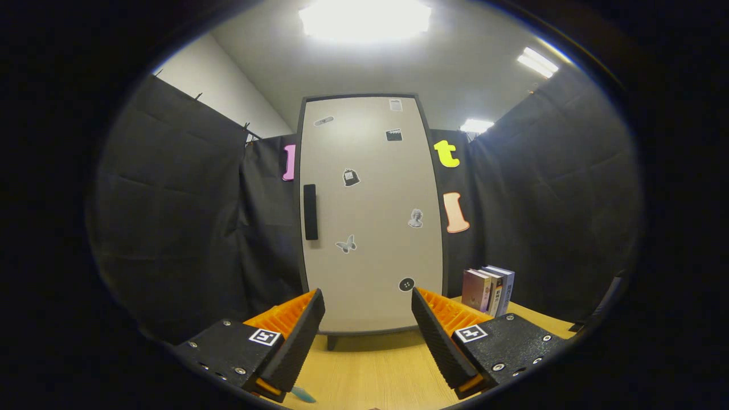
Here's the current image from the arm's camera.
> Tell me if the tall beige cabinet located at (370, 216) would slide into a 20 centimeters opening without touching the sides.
no
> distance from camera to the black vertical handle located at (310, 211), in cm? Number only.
40.6
